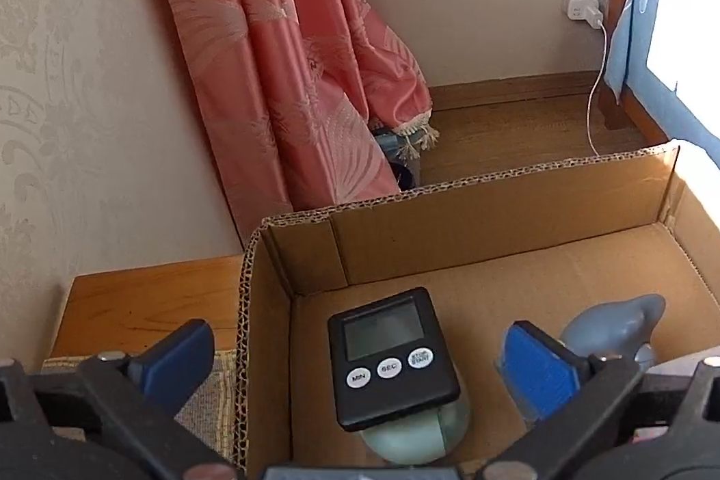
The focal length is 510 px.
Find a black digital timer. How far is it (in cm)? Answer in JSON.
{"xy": [390, 356], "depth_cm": 22.1}
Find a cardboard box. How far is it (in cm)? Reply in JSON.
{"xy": [545, 242], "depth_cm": 28.6}
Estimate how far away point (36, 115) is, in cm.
34.1
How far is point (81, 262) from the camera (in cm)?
38.5
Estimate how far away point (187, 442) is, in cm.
6.8
